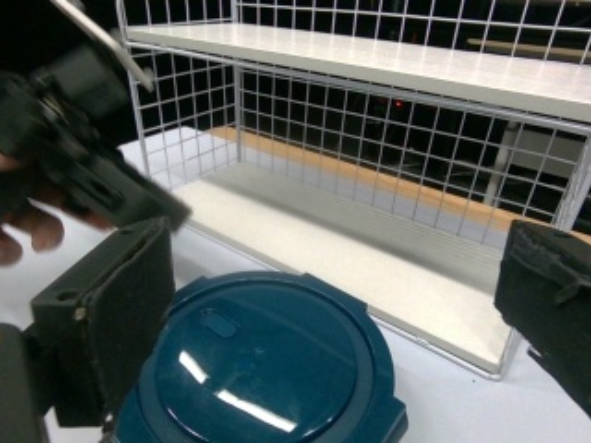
From the viewpoint of this shot, is the lid @ (261, 364) under 8.9 cm away? Format: JSON

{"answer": false}

What's the distance from my viewpoint to the spot at (449, 421)? In cm, please. Round it. Format: JSON

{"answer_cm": 27}

Estimate the distance that separates the lid @ (261, 364) and the spot at (494, 279). In cm, please. Round it. Format: JSON

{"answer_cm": 26}

